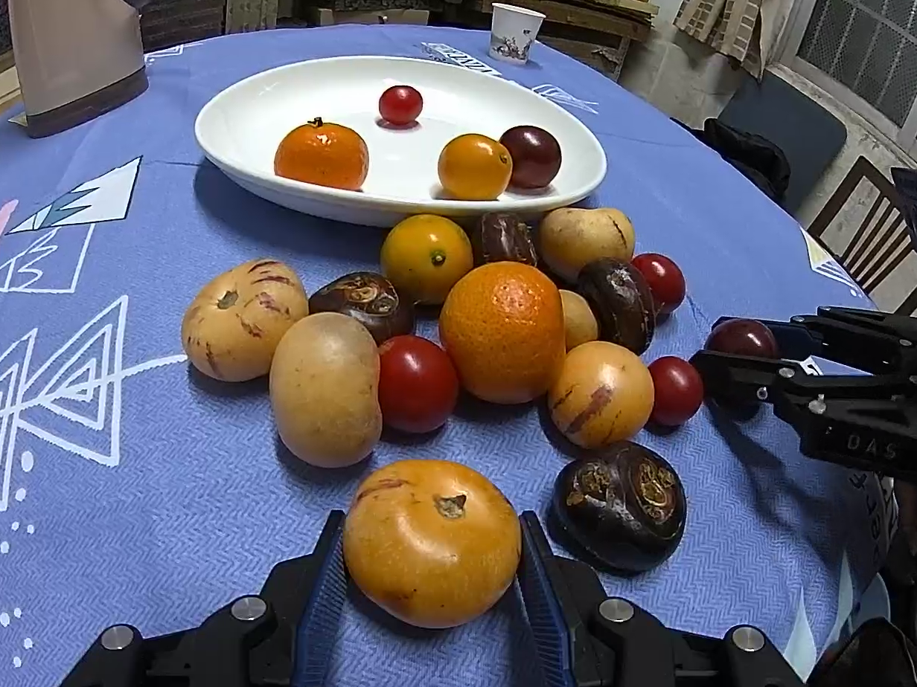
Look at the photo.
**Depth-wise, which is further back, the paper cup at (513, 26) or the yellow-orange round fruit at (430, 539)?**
the paper cup

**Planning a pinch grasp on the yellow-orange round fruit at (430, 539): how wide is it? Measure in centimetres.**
4.1 cm

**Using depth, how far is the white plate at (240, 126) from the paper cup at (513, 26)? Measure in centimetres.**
43.4 cm

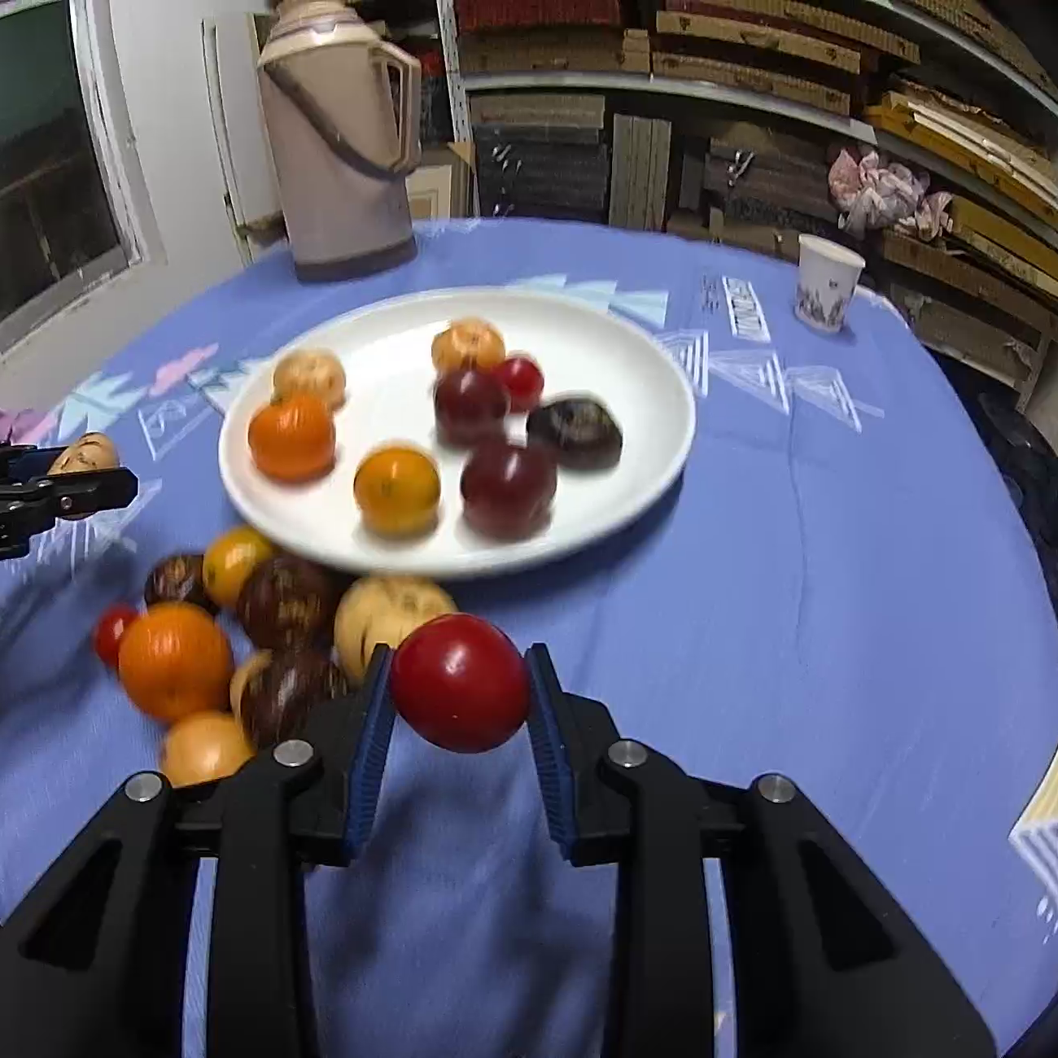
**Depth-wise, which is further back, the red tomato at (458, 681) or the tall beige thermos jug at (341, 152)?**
the tall beige thermos jug

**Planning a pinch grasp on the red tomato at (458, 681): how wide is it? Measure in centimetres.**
3.2 cm

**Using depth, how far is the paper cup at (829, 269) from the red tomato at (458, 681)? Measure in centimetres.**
48.5 cm

